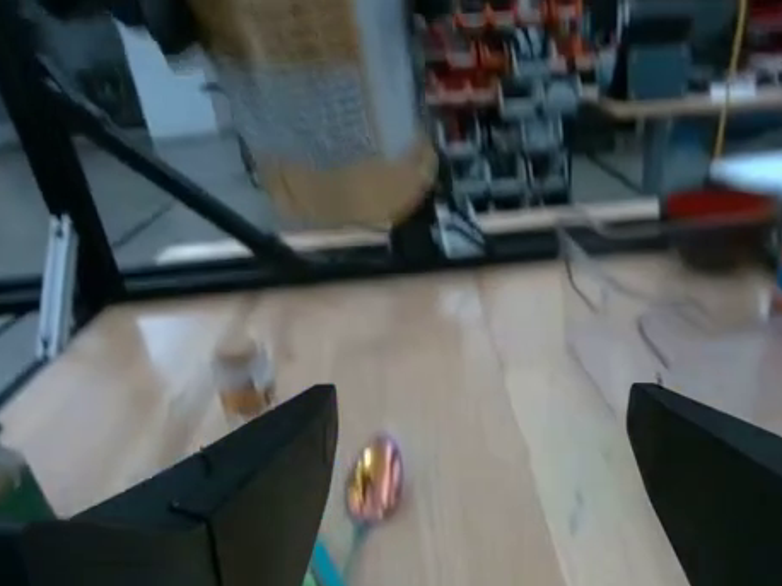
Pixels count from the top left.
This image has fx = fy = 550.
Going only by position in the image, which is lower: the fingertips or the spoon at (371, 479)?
the spoon at (371, 479)
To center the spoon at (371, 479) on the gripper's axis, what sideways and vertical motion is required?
left: 0.045 m and down: 0.154 m
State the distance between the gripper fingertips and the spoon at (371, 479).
about 0.238 m
